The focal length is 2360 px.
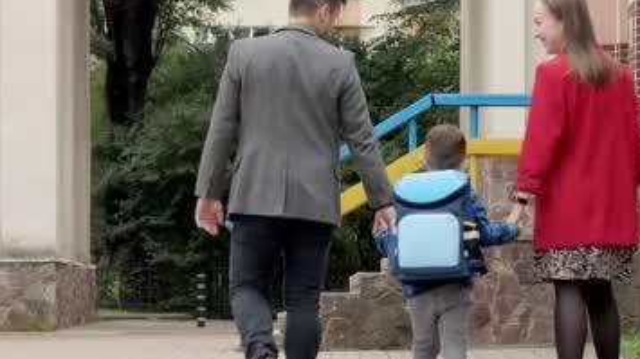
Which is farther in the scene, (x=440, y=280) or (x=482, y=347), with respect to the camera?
(x=482, y=347)

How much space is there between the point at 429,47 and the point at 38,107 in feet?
55.7

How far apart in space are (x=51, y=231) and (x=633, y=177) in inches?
565

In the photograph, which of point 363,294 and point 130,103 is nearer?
point 363,294

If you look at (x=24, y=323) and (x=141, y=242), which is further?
(x=141, y=242)

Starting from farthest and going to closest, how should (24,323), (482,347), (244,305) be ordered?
(24,323) → (482,347) → (244,305)

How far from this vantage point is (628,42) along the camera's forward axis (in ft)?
64.8

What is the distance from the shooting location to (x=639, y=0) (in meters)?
19.1

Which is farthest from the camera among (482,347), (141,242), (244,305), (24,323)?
(141,242)

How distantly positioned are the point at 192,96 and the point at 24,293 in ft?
47.7

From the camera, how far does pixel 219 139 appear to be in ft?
30.7

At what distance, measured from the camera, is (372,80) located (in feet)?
124

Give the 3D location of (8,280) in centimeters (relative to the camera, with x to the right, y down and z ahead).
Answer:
(-301, 98, 2289)

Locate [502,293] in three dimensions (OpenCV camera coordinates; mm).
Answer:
(1428, 891, 18454)

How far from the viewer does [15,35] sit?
23.3 metres

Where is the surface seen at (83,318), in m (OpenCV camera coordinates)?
(-2.55, 1.50, 25.60)

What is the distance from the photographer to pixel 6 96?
76.2 feet

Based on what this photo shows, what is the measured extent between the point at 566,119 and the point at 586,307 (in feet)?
2.57

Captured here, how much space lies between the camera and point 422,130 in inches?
1502

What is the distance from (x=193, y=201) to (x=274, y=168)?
90.2 feet

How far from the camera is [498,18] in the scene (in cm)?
2222

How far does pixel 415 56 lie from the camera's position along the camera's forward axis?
38704mm

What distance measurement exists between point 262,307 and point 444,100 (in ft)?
30.7
